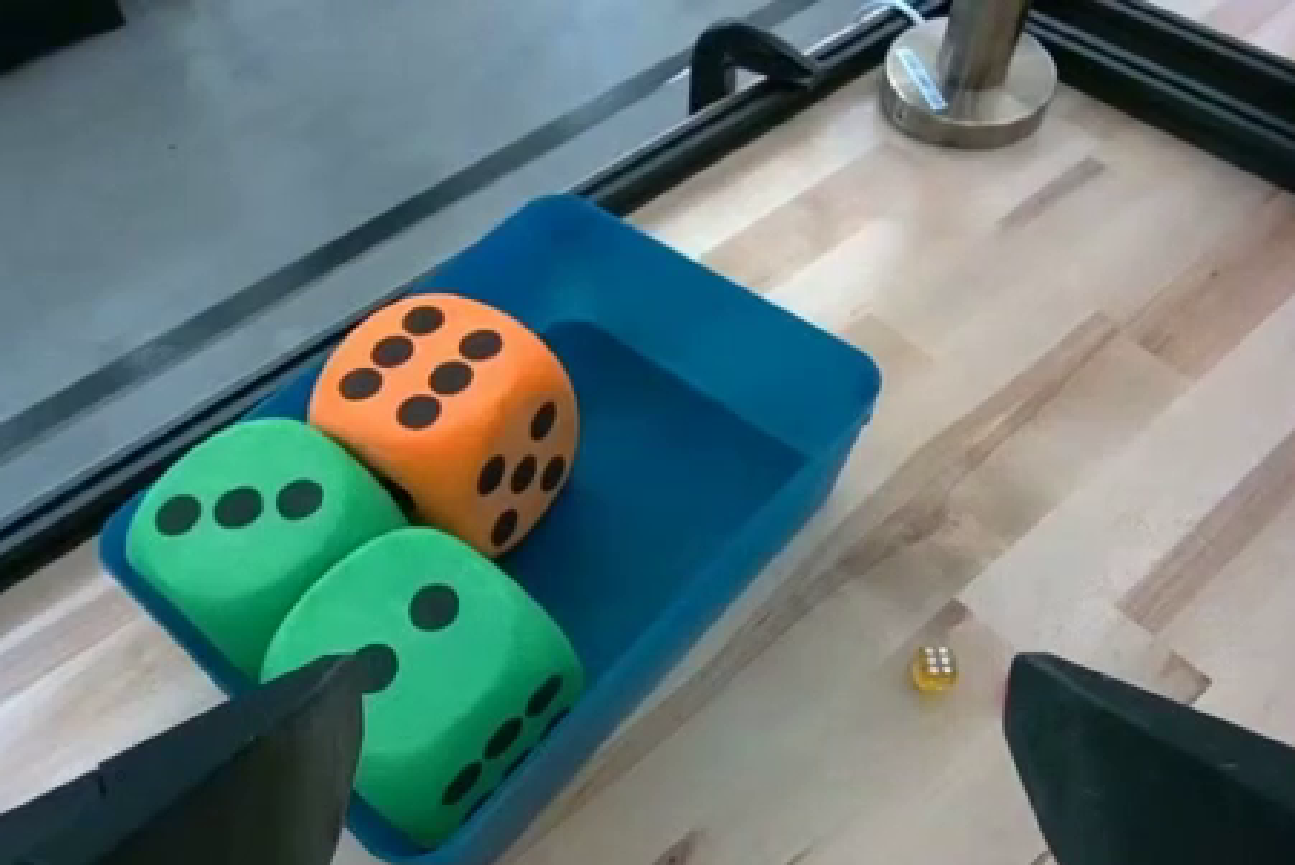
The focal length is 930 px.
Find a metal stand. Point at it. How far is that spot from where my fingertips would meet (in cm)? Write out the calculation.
Where the fingertips would meet: pixel (691, 688), depth ~ 11.0 cm
Metal stand: pixel (963, 70), depth ~ 52.5 cm
Forward = object depth - fingertip depth = 52.5 - 11.0 = 41.5 cm
Right of the fingertips ~ 19.3 cm
Down from the fingertips ~ -27.7 cm
Distance = sqrt(forward**2 + right**2 + down**2) = sqrt(41.5**2 + 19.3**2 + (-27.7)**2) = 53.5 cm
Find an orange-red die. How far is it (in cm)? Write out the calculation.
Position in the image: (446, 418)
Edge pixels: (360, 324), (555, 494)
Apparent size = sqrt((555 - 360)**2 + (494 - 324)**2) = 259 px
Real size ~ 10.3 cm
Depth = focal length * real size / apparent size = 930 * 10.3 / 259 = 37.0 cm
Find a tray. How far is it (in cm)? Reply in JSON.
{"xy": [670, 461], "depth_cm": 42.3}
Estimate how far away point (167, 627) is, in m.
0.314
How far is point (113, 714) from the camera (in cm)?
37.5
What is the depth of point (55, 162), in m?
2.050
